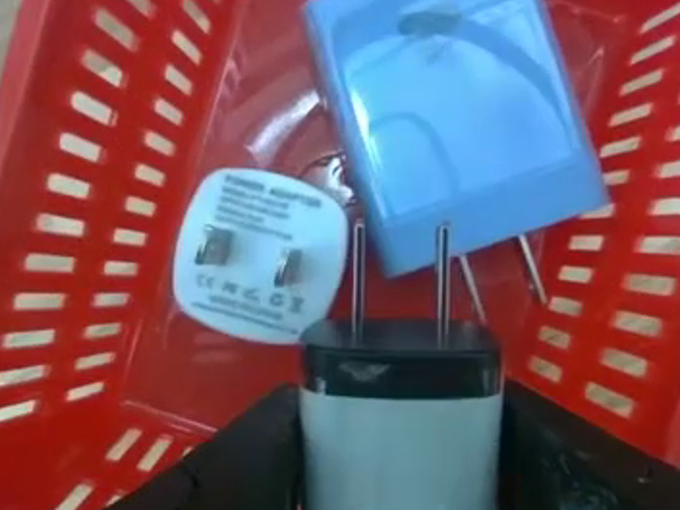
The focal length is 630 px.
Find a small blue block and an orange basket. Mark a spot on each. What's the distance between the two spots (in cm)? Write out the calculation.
Small blue block: pixel (456, 113), depth ~ 11.2 cm
Orange basket: pixel (78, 383), depth ~ 13.0 cm
Offset across the image ~ 9.1 cm
Depth offset = 13.0 - 11.2 = 1.8 cm
Total distance = sqrt(offset across the image**2 + depth offset**2) = sqrt(9.1**2 + 1.8**2) = 9.3 cm
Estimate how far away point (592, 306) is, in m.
0.12
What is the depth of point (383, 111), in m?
0.11
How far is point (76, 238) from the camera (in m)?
0.11
